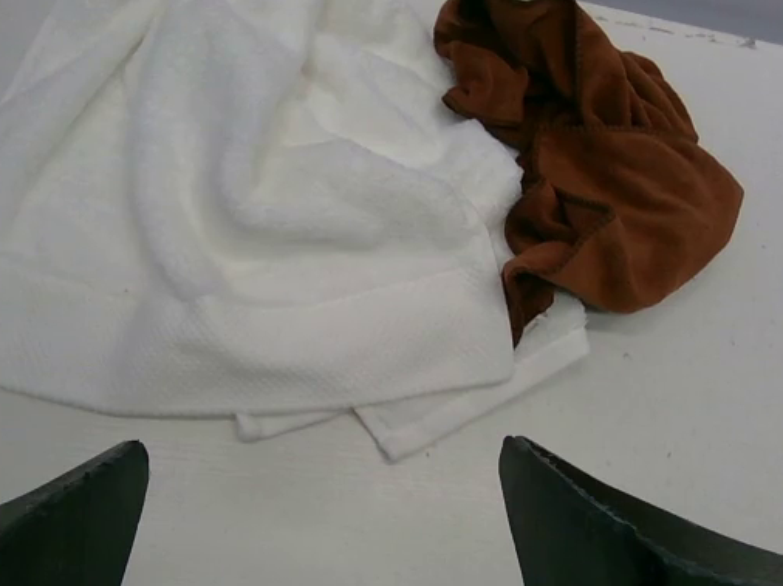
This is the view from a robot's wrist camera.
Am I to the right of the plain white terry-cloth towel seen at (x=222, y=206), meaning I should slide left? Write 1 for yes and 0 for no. 1
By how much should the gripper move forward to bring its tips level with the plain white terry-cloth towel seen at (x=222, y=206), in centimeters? 23.6cm
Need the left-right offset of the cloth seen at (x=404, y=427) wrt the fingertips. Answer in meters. right: 0.037m
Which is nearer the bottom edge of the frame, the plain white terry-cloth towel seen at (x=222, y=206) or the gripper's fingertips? the gripper's fingertips
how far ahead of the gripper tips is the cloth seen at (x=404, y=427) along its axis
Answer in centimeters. 12.9cm
